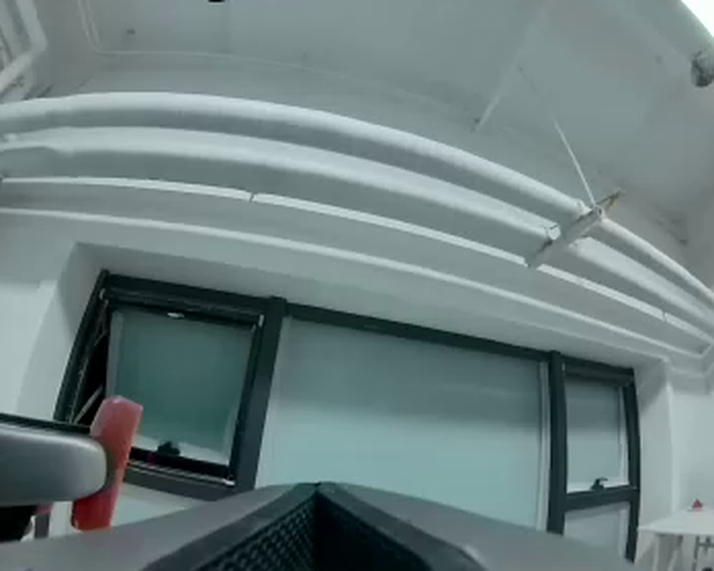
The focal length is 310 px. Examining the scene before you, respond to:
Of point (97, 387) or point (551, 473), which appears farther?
point (551, 473)

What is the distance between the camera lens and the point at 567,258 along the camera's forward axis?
4.077 ft

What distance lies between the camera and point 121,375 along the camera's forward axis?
1072 millimetres

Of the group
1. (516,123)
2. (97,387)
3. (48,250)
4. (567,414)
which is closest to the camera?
(48,250)

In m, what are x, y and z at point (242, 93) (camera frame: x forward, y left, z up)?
(1.490, 0.575, 1.051)

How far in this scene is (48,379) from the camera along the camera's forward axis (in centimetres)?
78.4

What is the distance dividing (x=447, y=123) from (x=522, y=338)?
130.7 centimetres

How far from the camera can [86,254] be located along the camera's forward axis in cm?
100.1

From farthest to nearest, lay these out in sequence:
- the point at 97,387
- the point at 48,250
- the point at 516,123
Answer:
the point at 516,123 > the point at 97,387 > the point at 48,250

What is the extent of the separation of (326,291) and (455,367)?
0.797 metres

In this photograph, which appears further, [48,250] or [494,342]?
[494,342]

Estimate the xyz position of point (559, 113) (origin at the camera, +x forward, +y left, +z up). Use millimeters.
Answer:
(1880, -1389, 1196)

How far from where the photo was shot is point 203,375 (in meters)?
1.186

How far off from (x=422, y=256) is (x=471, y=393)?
75.9 cm

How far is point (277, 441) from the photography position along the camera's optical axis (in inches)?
44.84

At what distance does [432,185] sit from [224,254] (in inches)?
31.08

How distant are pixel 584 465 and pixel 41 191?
316.3 cm

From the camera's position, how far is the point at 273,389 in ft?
4.020

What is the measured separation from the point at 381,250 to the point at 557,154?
1877 millimetres

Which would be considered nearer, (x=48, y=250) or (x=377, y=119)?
(x=48, y=250)

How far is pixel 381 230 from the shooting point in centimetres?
121.8

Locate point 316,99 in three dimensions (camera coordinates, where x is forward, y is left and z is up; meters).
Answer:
(1.596, 0.198, 1.024)

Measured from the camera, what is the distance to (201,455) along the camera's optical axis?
104.6 centimetres
